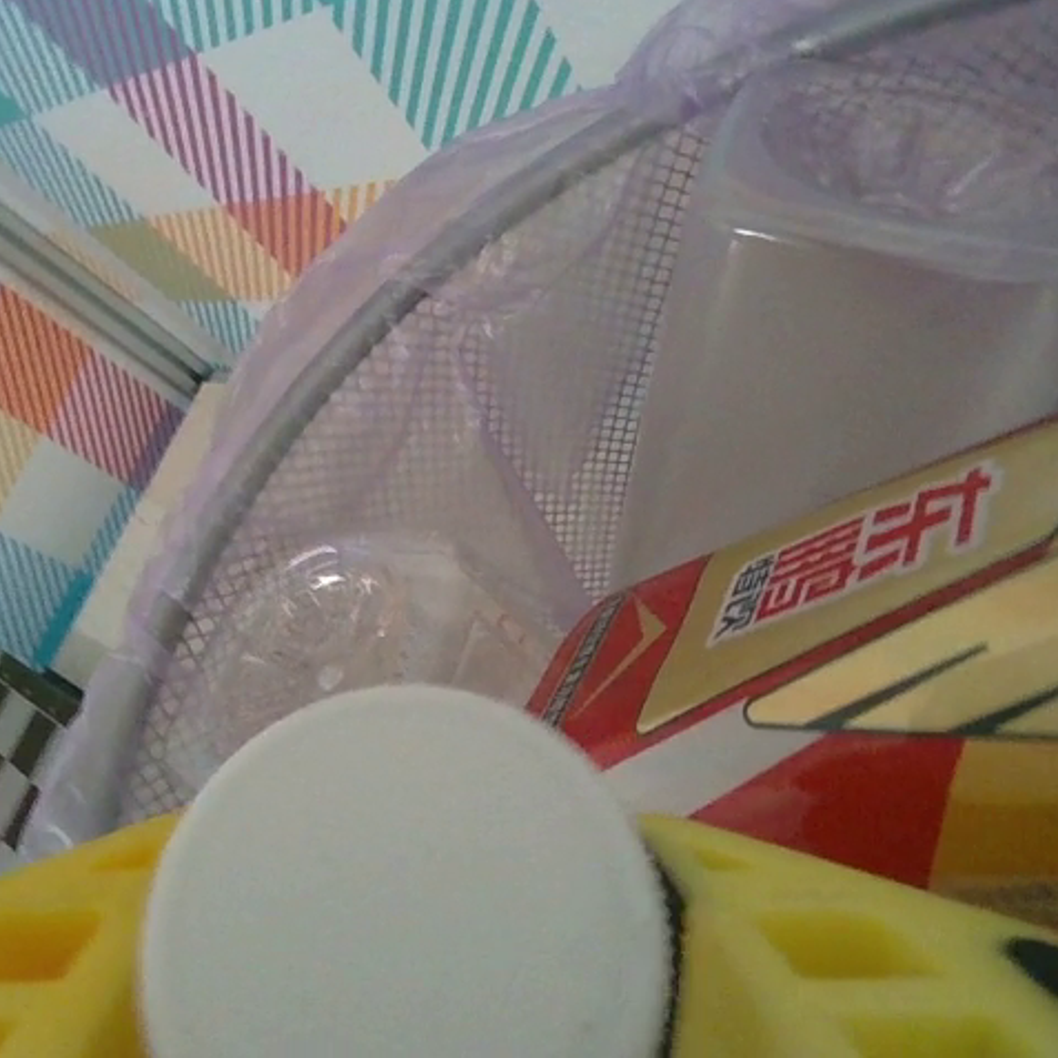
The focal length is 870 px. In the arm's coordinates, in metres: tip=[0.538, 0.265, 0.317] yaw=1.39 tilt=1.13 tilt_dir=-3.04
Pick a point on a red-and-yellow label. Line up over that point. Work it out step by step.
Red-and-yellow label: at (868, 637)
Going straight down, the gripper lands at: (427, 857)
Error right in the image ~ 0.047 m
Error up in the image ~ 0.020 m
Image right, in the arm's axes = (cos(yaw), sin(yaw)) = (cos(1.39), sin(1.39)) = (0.180, 0.984)
Image up, in the arm's axes = (-sin(yaw), cos(yaw)) = (-0.984, 0.180)
Move = error right * image right + error up * image up = 0.047 * (0.180, 0.984) + 0.020 * (-0.984, 0.180) = (-0.011, 0.050) m
New position = tip + move = (0.538, 0.265) + (-0.011, 0.050) = (0.527, 0.315) m
Distance to move = sqrt((-0.011)**2 + 0.050**2) = 0.051 m
Lined up to begin with (within 0.02 m)? 0.051 >= 0.02, so no
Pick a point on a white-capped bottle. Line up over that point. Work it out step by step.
White-capped bottle: at (402, 870)
Going straight down, the gripper lands at: (427, 857)
Error right in the image ~ 0.014 m (measured parallel to the ground, though from here the point appears left of the landing spot)
Error up in the image ~ -0.008 m
Image right, in the arm's axes = (cos(yaw), sin(yaw)) = (cos(1.39), sin(1.39)) = (0.180, 0.984)
Image up, in the arm's axes = (-sin(yaw), cos(yaw)) = (-0.984, 0.180)
Move = error right * image right + error up * image up = 0.014 * (0.180, 0.984) + (-0.008) * (-0.984, 0.180) = (0.010, 0.012) m
New position = tip + move = (0.538, 0.265) + (0.010, 0.012) = (0.548, 0.277) m
Distance to move = sqrt(0.010**2 + 0.012**2) = 0.016 m
Lined up to begin with (within 0.02 m)? 0.016 < 0.02, so yes
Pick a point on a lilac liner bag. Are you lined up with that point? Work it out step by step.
Lilac liner bag: at (380, 371)
Going straight down, the gripper lands at: (427, 857)
Error right in the image ~ -0.020 m
Error up in the image ~ 0.096 m
Image right, in the arm's axes = (cos(yaw), sin(yaw)) = (cos(1.39), sin(1.39)) = (0.180, 0.984)
Image up, in the arm's axes = (-sin(yaw), cos(yaw)) = (-0.984, 0.180)
Move = error right * image right + error up * image up = -0.020 * (0.180, 0.984) + 0.096 * (-0.984, 0.180) = (-0.098, -0.002) m
New position = tip + move = (0.538, 0.265) + (-0.098, -0.002) = (0.440, 0.263) m
Distance to move = sqrt((-0.098)**2 + (-0.002)**2) = 0.098 m
Lined up (within 0.02 m)? 0.098 >= 0.02, so no
